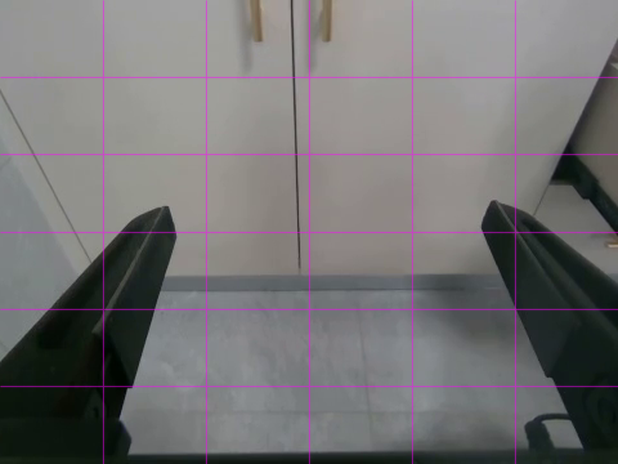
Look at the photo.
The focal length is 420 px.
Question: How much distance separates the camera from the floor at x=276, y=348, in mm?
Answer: 882 millimetres

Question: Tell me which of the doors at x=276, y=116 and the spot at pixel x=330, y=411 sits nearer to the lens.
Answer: The doors at x=276, y=116

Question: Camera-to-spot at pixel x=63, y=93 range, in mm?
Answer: 568 millimetres

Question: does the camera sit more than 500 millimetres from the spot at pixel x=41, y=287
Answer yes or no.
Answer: Yes

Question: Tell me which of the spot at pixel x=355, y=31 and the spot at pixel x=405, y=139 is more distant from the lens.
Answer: The spot at pixel x=405, y=139

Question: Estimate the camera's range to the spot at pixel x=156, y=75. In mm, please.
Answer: 557 millimetres

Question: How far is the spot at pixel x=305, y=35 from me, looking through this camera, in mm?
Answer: 529 millimetres

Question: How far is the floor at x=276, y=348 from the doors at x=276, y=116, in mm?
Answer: 496 millimetres

